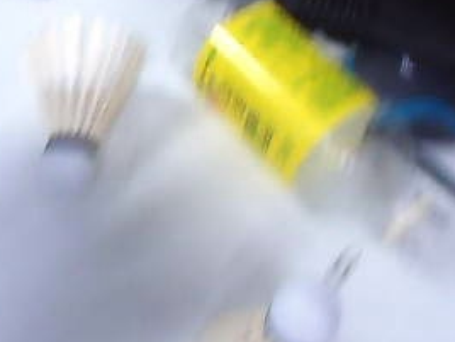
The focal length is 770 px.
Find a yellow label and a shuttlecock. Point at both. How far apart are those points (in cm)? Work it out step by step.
Yellow label: pixel (264, 74), depth: about 39.5 cm
Shuttlecock: pixel (84, 60), depth: about 38.8 cm
Gap across the image: about 9.2 cm
Depth gap = 39.5 - 38.8 = 0.7 cm
Total distance = sqrt(gap across the image^2 + depth gap^2) = sqrt(9.2^2 + 0.7^2) = 9.2 cm
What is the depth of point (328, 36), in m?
0.480
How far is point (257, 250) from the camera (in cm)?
39.1
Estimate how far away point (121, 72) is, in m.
0.393
